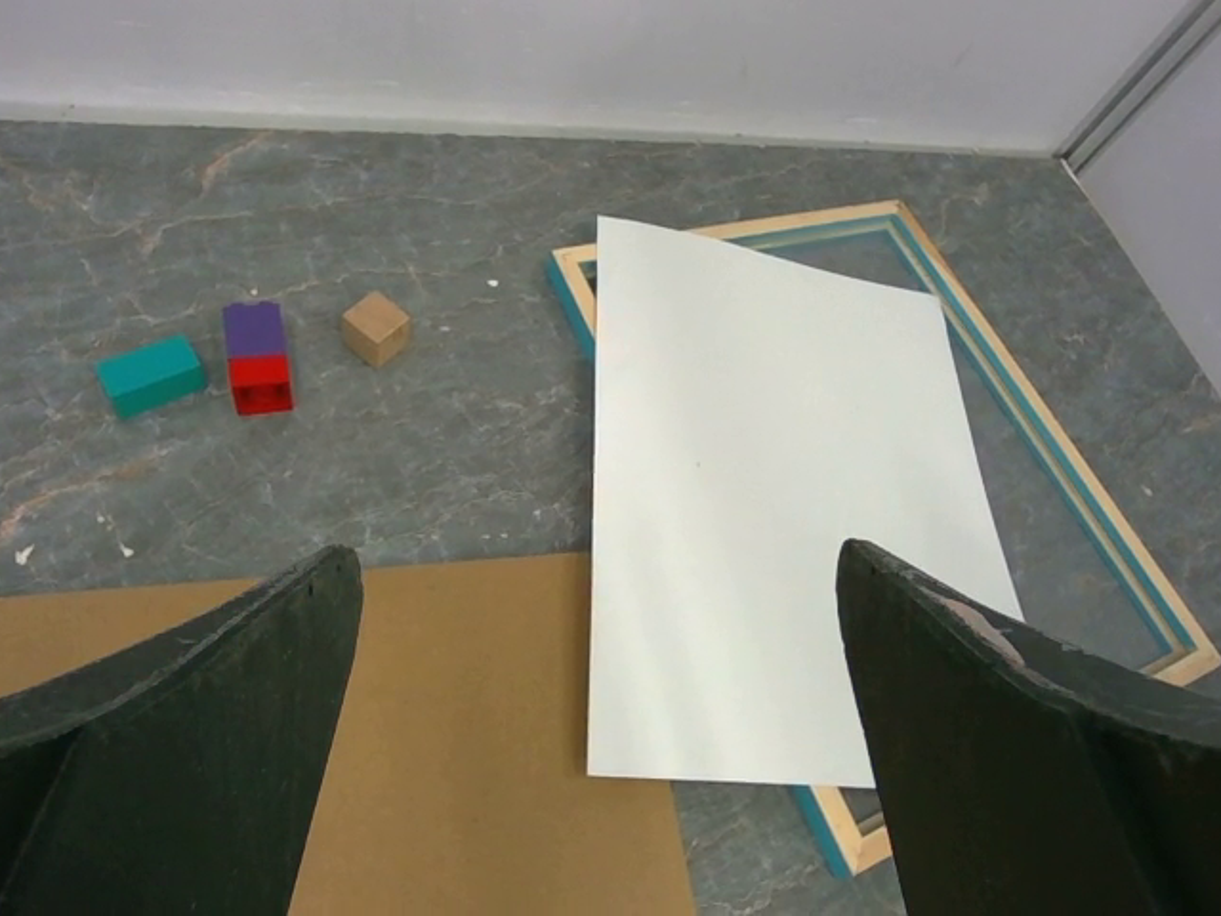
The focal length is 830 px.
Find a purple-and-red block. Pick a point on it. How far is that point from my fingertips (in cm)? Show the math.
Where the fingertips would meet: at (595, 564), depth ≈ 14.9 cm
Purple-and-red block: at (252, 319), depth ≈ 48.4 cm
Forward = object depth − fingertip depth = 48.4 − 14.9 = 33.5 cm
Right of the fingertips ≈ -20.6 cm
Down from the fingertips ≈ -10.2 cm
Distance = √(forward² + right² + down²) = √(33.5² + (-20.6)² + (-10.2)²) = 40.6 cm
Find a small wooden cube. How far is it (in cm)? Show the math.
Location: (376, 329)
Edges: (353, 307), (399, 353)
Size in pixels = √((399 − 353)² + (353 − 307)²) = 65 px
Real size ≈ 3.9 cm
Depth = focal length × real size ÷ size in pixels = 830 × 3.9 ÷ 65 = 49.8 cm
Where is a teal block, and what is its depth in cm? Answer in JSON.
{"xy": [157, 373], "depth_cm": 46.1}
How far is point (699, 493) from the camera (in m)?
0.541
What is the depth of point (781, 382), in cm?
60.5
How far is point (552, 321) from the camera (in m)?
0.579
